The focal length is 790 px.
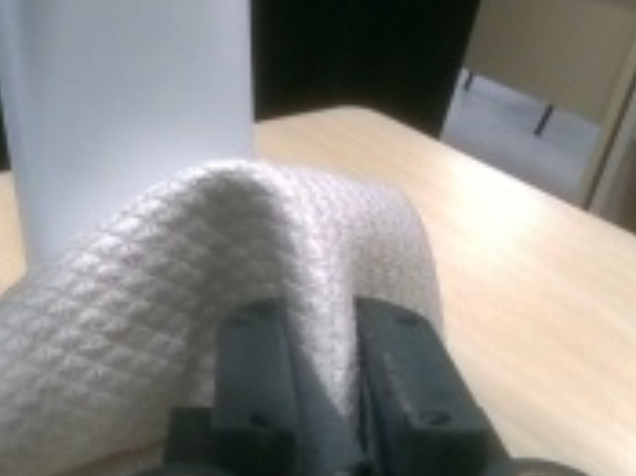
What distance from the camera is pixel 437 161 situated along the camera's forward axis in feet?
1.959

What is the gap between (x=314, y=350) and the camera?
9.2 cm

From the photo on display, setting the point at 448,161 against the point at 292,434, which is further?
the point at 448,161

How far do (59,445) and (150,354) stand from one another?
1.7 centimetres

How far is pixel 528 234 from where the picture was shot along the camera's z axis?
1.691ft

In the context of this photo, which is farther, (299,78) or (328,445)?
(299,78)

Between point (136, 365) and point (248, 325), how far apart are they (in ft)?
0.057

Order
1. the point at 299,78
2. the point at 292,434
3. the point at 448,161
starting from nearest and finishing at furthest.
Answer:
the point at 292,434 → the point at 448,161 → the point at 299,78

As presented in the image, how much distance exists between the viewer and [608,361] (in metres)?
0.403

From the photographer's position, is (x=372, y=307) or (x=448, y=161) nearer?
(x=372, y=307)

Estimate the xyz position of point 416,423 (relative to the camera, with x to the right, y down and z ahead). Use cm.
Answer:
(0.9, 1.7, 7.4)

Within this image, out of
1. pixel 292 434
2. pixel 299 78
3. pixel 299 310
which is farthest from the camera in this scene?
pixel 299 78

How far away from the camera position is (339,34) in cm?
134.1

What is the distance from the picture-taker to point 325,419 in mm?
85

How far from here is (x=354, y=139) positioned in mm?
610

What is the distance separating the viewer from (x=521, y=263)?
0.478m

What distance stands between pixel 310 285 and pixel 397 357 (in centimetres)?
1.5

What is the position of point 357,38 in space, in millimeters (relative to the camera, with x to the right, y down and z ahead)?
(62, -330, 1367)

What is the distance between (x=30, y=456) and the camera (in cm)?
9.6

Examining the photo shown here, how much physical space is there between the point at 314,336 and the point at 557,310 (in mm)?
369

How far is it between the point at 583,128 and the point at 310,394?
274.1 centimetres

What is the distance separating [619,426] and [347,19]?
3.544 ft

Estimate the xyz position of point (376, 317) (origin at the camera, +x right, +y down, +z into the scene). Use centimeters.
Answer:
(0.7, 1.0, 9.8)
